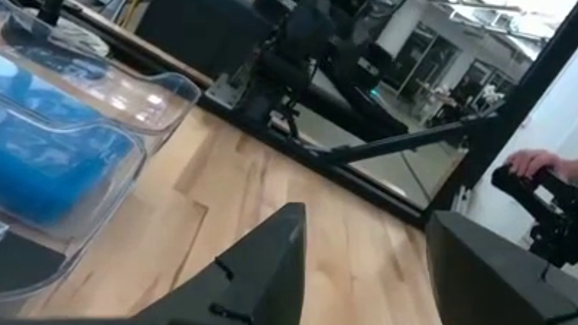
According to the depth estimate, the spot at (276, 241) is 85mm from the camera.
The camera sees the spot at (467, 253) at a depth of 80mm.
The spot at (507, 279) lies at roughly 68mm from the camera.
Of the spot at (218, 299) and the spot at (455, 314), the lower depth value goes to the spot at (218, 299).
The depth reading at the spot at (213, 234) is 397mm.
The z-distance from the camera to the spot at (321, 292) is 406mm.
